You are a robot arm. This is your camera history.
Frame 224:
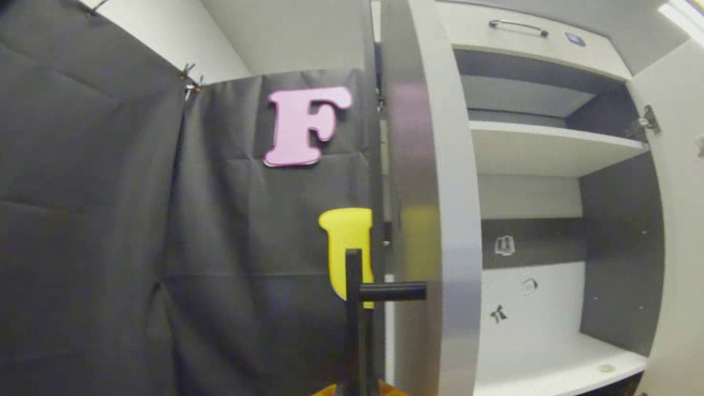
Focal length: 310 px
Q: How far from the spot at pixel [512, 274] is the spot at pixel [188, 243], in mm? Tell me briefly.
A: The distance is about 487 mm.
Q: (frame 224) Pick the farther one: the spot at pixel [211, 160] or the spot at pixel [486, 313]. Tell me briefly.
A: I think the spot at pixel [211, 160].
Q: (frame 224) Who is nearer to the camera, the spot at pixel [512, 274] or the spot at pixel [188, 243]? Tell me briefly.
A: It's the spot at pixel [512, 274].
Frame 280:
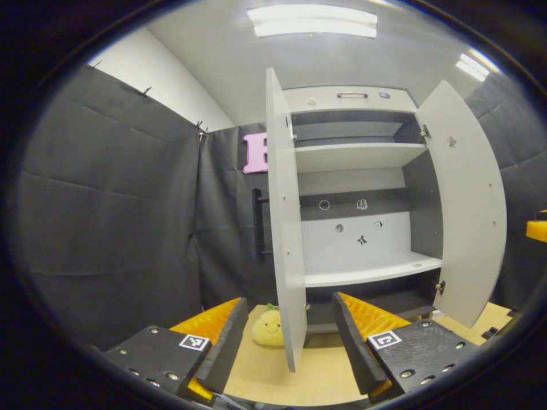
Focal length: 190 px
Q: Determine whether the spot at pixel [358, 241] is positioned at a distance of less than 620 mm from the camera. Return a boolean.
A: true
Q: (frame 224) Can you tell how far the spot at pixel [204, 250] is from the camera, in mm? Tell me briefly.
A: Somewhere near 461 mm.
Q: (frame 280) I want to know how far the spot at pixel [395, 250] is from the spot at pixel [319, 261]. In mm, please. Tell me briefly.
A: Approximately 170 mm.
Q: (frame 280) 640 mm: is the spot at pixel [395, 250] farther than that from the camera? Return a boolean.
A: false
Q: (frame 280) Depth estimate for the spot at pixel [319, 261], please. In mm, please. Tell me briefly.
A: The depth is 351 mm.
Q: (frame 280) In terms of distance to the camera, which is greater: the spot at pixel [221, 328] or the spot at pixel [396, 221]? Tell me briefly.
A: the spot at pixel [396, 221]
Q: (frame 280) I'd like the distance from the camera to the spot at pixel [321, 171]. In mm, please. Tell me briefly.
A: Estimated at 367 mm.
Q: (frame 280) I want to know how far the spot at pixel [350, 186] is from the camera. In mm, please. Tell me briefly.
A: It's roughly 350 mm from the lens.
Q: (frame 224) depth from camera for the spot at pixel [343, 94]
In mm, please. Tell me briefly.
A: Roughly 530 mm from the viewpoint.
